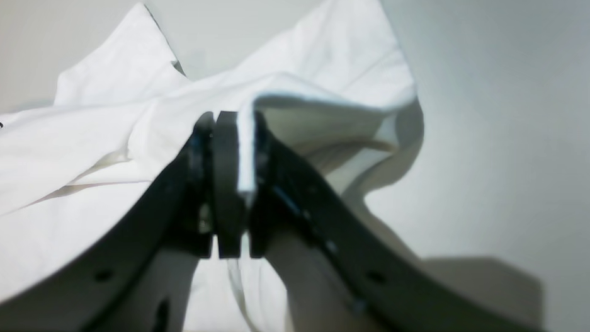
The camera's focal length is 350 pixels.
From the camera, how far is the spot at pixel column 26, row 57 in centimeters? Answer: ~30.2 cm
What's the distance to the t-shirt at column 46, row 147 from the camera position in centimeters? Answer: ~25.4 cm
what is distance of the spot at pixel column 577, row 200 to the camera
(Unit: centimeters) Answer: ~16.5 cm
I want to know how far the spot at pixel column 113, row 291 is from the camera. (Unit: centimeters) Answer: ~5.2 cm
